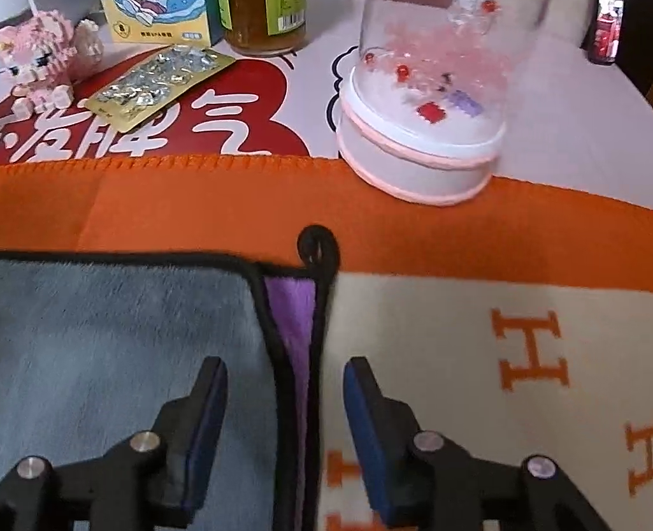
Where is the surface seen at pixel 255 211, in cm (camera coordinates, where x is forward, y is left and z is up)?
(21.2, 3.9, 3.0)

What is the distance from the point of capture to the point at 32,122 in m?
0.25

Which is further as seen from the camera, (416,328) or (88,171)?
(88,171)

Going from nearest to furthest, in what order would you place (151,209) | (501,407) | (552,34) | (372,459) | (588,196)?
(372,459) < (501,407) < (151,209) < (588,196) < (552,34)

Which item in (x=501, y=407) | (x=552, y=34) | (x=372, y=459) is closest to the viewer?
(x=372, y=459)

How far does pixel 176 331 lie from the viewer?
160mm

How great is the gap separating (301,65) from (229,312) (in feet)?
0.74

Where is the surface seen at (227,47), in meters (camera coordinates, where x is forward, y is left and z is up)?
(0.302, 0.084, 0.196)

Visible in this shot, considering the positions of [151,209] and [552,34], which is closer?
[151,209]

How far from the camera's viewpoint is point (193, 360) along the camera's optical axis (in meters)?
0.15

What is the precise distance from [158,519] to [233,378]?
0.296ft

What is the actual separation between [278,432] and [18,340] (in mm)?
139

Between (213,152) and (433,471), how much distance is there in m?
0.22

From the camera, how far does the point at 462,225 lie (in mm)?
220

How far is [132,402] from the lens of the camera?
14.3 cm

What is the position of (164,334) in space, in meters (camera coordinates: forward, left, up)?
(0.159, 0.071, -0.031)

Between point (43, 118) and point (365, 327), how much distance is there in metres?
0.31

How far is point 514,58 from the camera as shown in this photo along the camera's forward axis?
0.539ft

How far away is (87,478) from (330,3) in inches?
18.12

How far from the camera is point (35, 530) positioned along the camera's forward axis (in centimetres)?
4.3

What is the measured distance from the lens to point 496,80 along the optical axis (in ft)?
0.58

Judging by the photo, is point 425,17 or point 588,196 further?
point 588,196

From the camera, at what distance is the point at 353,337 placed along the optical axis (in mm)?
182
